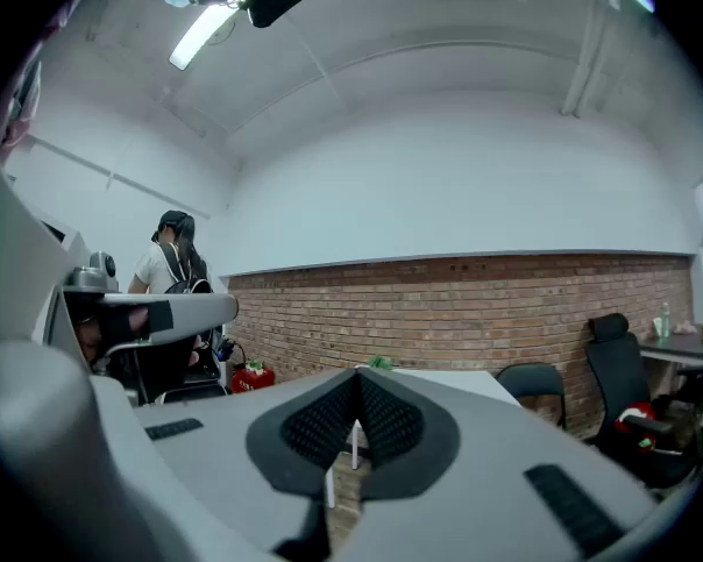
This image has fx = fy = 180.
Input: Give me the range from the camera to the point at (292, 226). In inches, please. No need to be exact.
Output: Approx. 54 inches
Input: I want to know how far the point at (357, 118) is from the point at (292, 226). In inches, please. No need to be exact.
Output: Approx. 49 inches
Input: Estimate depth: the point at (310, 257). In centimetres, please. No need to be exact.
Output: Approx. 123 centimetres
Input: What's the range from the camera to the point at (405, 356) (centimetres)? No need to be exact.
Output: Approx. 98 centimetres
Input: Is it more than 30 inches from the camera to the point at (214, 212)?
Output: Yes
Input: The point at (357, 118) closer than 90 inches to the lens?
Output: Yes
